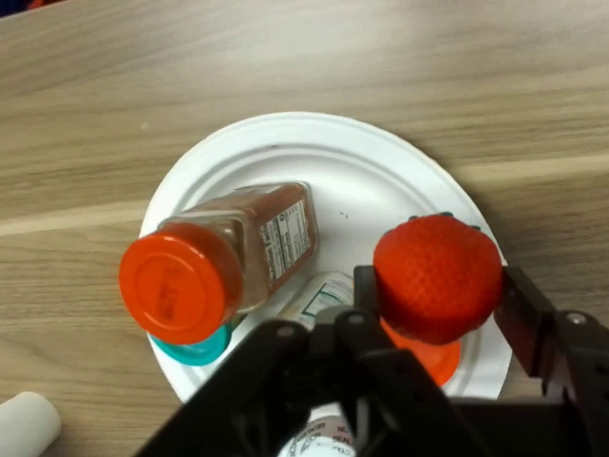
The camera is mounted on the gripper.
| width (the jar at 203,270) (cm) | 5 |
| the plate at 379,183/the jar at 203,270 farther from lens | plate |
